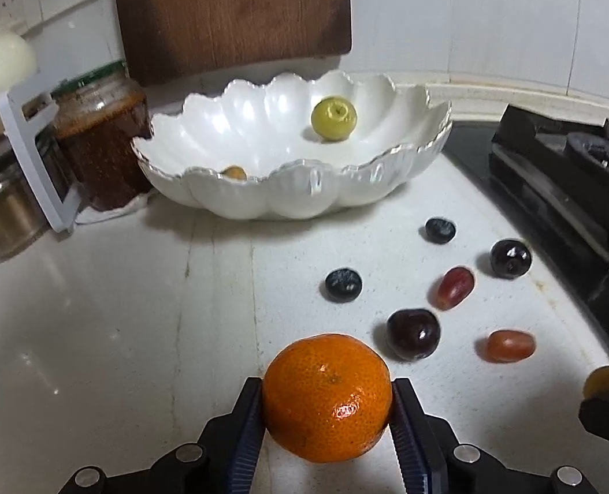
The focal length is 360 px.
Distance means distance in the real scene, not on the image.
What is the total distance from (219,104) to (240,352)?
0.308 meters

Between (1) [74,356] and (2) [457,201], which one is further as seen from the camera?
(2) [457,201]

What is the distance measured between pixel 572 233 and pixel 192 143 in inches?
14.63

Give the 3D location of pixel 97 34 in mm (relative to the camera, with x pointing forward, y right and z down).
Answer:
(336, -262, -279)

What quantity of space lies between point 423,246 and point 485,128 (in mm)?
274

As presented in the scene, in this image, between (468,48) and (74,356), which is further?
(468,48)

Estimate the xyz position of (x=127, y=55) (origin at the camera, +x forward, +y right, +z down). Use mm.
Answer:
(342, -211, -236)

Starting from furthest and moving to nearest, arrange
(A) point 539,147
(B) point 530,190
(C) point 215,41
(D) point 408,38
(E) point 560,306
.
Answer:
(D) point 408,38 → (C) point 215,41 → (B) point 530,190 → (A) point 539,147 → (E) point 560,306

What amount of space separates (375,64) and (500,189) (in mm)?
251

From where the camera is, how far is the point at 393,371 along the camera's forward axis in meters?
0.169

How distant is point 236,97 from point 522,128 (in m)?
0.317

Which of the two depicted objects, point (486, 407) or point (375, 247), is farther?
point (375, 247)

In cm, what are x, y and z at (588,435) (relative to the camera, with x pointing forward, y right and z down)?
(11.9, 14.6, 9.1)

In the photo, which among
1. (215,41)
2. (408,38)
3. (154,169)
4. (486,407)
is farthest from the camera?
(408,38)

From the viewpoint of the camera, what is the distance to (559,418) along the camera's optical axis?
0.131 metres

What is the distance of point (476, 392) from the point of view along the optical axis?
0.499ft

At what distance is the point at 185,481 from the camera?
6.3 centimetres

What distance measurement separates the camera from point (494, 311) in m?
0.190

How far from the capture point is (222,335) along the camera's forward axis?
199mm

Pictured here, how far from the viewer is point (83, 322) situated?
0.220 meters

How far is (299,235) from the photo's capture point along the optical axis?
0.264 m

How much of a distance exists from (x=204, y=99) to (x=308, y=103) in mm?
125

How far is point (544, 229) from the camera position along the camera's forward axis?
242mm
